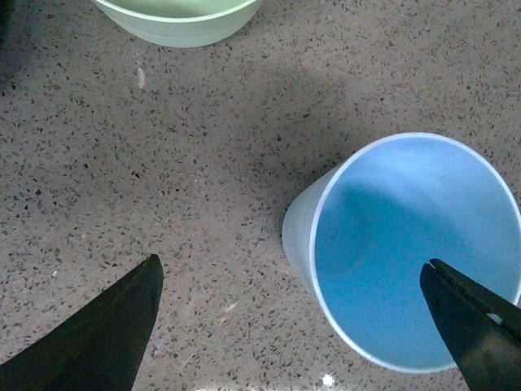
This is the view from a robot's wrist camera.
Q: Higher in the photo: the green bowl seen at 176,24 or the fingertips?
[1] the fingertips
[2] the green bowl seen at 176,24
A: 2
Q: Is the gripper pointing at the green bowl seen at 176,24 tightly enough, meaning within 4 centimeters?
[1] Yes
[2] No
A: 2
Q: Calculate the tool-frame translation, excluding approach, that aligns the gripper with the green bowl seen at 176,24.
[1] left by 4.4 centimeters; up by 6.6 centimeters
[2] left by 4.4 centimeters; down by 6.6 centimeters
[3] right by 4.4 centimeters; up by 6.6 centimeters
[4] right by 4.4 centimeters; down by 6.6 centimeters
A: 1
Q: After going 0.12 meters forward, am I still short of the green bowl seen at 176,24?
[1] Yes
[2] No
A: 2
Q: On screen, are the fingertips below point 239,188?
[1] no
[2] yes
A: 2
